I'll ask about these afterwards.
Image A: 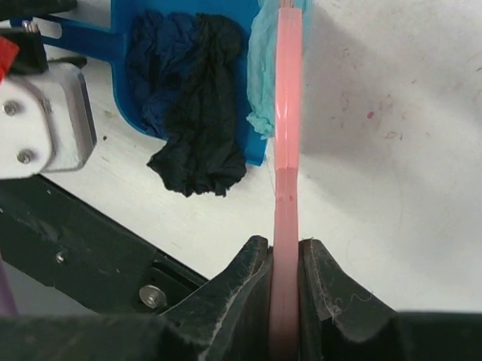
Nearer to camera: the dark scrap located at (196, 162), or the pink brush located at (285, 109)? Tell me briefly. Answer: Going with the pink brush.
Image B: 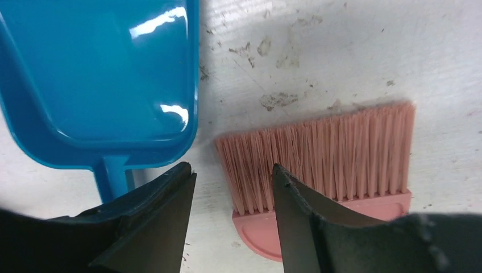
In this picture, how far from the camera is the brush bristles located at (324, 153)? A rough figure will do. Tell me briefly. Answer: Close to 16cm.
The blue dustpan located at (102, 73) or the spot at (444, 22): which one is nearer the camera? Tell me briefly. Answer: That's the spot at (444, 22).
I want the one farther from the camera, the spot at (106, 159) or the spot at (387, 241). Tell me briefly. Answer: I'd go with the spot at (106, 159).
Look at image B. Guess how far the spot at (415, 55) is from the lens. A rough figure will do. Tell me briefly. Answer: The spot at (415, 55) sits about 14cm away.
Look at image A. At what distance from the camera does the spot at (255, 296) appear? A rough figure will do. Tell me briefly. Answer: 9cm.
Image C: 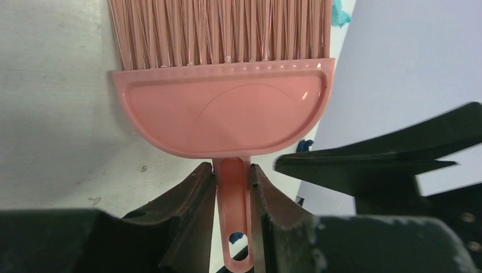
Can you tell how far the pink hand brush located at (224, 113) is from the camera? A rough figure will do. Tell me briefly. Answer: Approximately 13cm.
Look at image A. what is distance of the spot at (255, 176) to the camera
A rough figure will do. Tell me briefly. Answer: 33cm or so.
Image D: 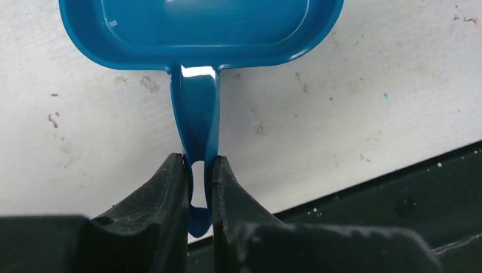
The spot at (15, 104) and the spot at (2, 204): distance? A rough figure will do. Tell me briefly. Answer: I'd say 7cm.
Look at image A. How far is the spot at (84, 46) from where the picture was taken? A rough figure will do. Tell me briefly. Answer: It's about 30cm away.
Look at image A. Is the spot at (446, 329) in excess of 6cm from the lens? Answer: No.
